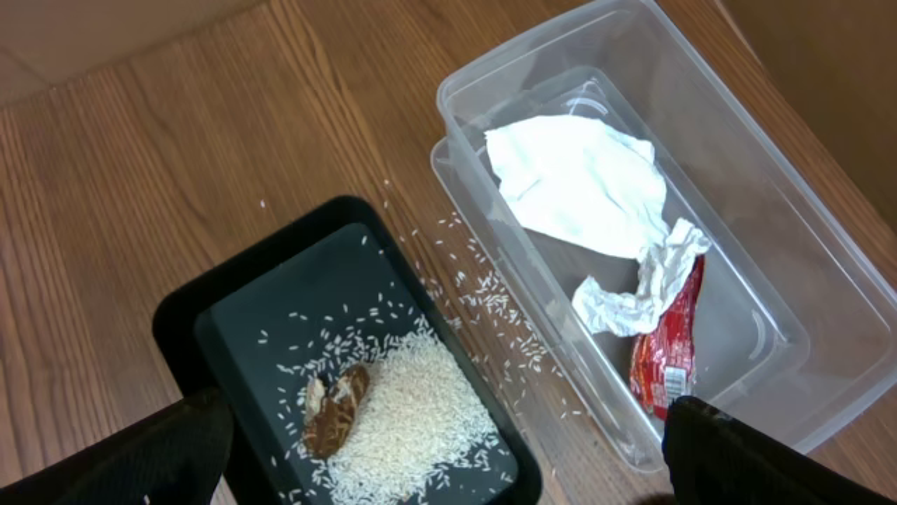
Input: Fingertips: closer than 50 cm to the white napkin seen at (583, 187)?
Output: yes
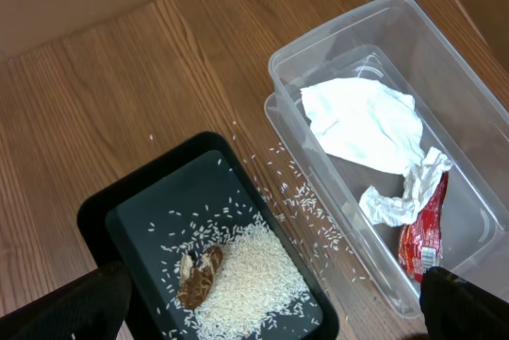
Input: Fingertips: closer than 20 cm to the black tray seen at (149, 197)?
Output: no
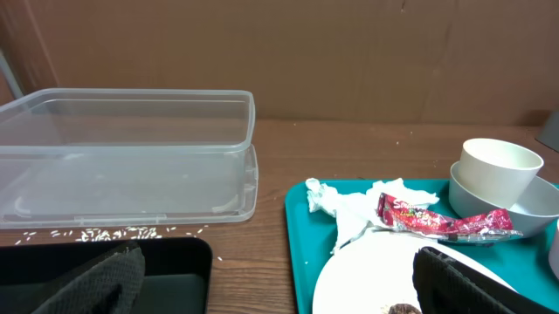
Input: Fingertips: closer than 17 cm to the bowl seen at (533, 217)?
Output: no
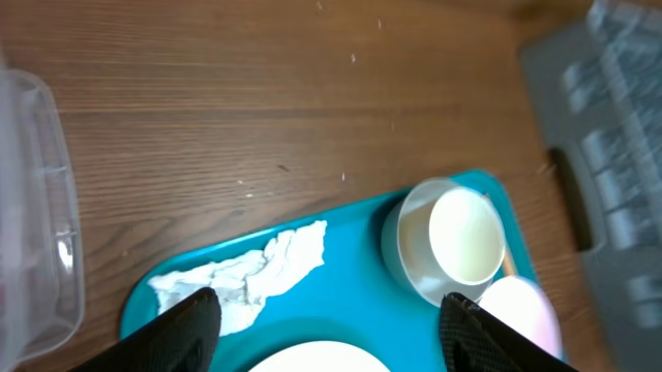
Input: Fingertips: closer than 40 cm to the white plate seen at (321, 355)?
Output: yes
